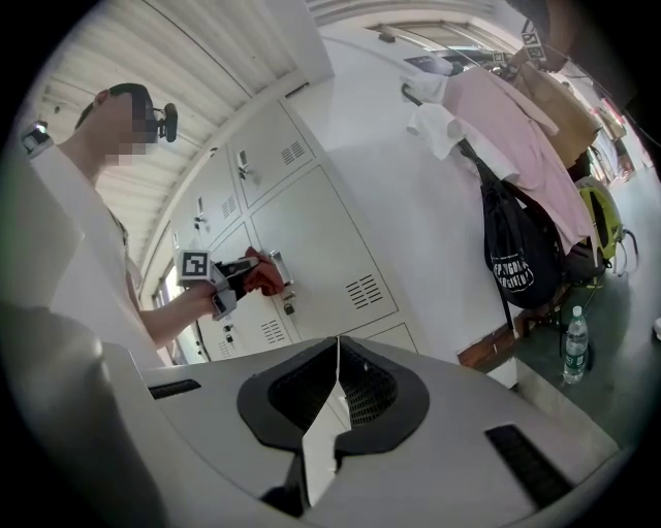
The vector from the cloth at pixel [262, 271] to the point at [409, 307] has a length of 0.36m.
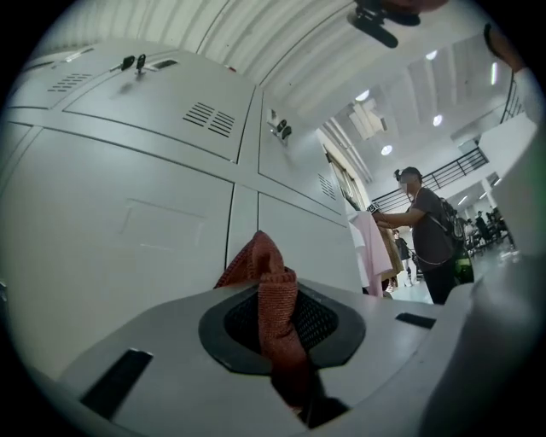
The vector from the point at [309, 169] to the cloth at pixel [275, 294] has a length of 0.27m.
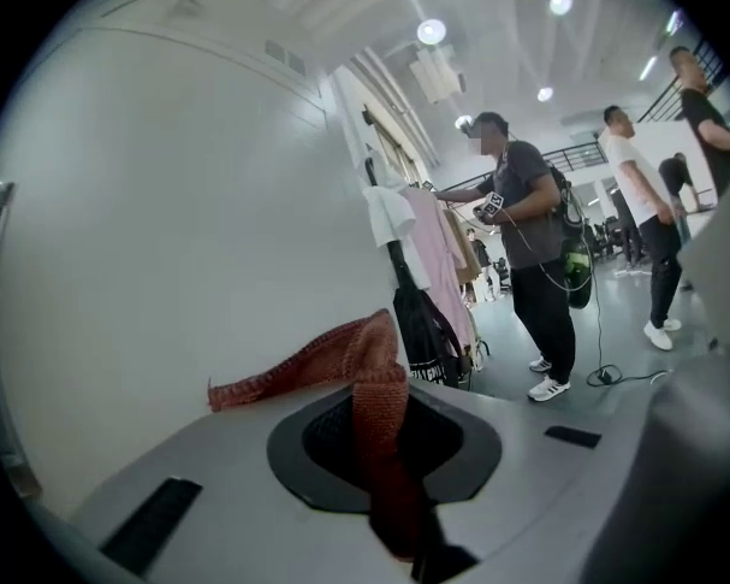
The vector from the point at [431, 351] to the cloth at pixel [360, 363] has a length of 0.54m.
